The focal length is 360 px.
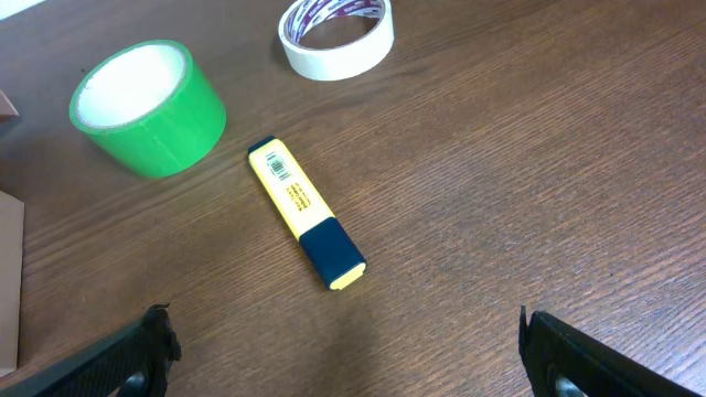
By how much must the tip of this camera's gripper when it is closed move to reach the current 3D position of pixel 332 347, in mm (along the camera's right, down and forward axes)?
(-8, 41, 85)

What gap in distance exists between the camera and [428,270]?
0.191 metres

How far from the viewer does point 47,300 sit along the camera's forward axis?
226 mm

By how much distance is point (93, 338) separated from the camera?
8.14 inches

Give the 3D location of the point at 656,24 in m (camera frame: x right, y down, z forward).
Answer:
(0.216, -0.121, 0.249)

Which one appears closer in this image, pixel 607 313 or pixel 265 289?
pixel 607 313

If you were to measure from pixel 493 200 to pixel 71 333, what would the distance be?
10.27 inches

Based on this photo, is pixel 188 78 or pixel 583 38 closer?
pixel 188 78

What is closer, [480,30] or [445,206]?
[445,206]

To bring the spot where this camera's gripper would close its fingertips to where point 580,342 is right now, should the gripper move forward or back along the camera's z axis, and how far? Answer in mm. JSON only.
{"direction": "back", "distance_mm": 21}

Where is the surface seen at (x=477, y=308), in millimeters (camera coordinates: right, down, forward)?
(63, 55, 177)

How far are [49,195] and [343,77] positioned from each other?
0.807 ft

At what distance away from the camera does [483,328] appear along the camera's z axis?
0.172 meters

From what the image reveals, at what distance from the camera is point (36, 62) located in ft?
1.260

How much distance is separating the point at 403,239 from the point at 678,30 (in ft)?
0.796

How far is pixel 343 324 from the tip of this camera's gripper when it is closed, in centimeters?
9.6

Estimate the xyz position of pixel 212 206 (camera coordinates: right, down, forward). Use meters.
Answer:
(-0.092, 0.006, 0.239)

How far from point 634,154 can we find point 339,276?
18.2cm

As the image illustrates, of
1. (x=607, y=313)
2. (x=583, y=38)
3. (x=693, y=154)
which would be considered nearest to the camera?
(x=607, y=313)

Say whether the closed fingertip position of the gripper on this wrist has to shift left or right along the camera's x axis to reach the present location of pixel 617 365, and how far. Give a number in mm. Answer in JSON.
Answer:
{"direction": "right", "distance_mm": 49}

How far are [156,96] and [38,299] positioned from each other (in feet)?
0.537

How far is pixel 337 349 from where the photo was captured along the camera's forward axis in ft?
0.589

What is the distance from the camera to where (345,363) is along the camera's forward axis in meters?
0.175

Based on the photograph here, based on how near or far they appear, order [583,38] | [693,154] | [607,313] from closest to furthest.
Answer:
1. [607,313]
2. [693,154]
3. [583,38]

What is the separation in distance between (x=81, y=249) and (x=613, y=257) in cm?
32.2

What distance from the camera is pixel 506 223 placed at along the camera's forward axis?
19.6 cm

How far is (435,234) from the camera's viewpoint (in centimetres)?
20.1
